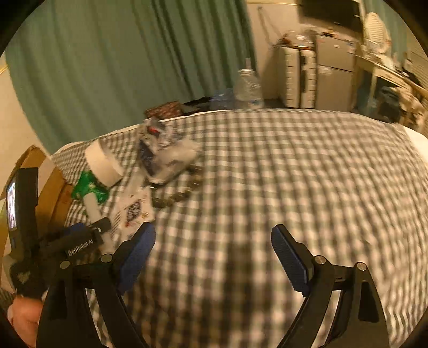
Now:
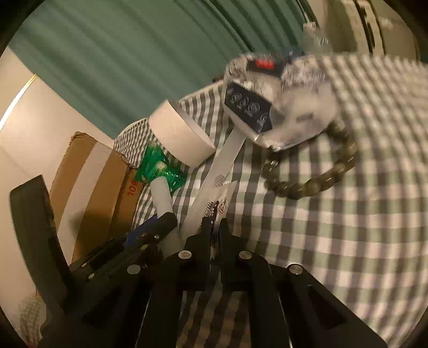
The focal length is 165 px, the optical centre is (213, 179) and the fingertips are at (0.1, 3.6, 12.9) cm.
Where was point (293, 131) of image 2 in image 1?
[165, 171]
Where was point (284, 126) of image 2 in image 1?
[160, 169]
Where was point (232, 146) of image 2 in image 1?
[140, 175]
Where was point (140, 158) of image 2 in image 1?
[73, 176]
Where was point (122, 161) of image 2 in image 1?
[61, 177]
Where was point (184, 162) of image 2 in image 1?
[104, 183]
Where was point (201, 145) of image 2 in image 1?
[115, 173]
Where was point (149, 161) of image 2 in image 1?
[83, 182]
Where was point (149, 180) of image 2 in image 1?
[83, 195]
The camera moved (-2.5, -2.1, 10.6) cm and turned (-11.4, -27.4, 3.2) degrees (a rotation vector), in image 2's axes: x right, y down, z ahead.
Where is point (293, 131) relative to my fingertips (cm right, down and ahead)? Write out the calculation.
Match in image 1: (165, 171)
Lens distortion: too large to triangulate
Estimated depth: about 11.0 cm
Right of the camera: about 6.0 cm
Down from the camera: about -3.6 cm
From the fingertips = (right, down, depth) - fingertips = (6.0, -3.6, 11.0) - (0.1, 3.6, 12.9) = (5.9, -7.2, -1.9) cm
Would the fingertips close on that exact spot? no
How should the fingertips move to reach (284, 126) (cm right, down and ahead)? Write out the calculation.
Match in image 1: (160, 169)
Lens distortion: too large to triangulate
Estimated depth: about 11.2 cm
Right of the camera: about 5.3 cm
Down from the camera: about -3.9 cm
From the fingertips = (right, down, depth) - fingertips = (5.3, -3.9, 11.2) - (0.1, 3.6, 12.9) = (5.2, -7.5, -1.7) cm
Would the fingertips close on that exact spot? no
